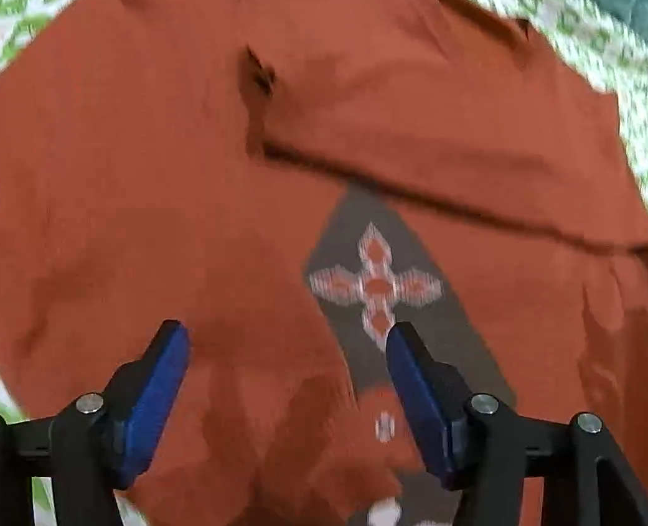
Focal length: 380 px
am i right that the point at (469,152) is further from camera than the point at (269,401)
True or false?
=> true
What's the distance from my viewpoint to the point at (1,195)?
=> roughly 0.139 m
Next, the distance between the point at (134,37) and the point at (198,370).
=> roughly 0.195 m
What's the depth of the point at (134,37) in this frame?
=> roughly 0.184 m
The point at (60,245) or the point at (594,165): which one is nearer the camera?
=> the point at (60,245)
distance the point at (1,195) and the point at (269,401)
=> roughly 0.163 m
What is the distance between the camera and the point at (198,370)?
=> roughly 0.150 m
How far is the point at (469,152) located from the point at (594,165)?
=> roughly 0.201 m
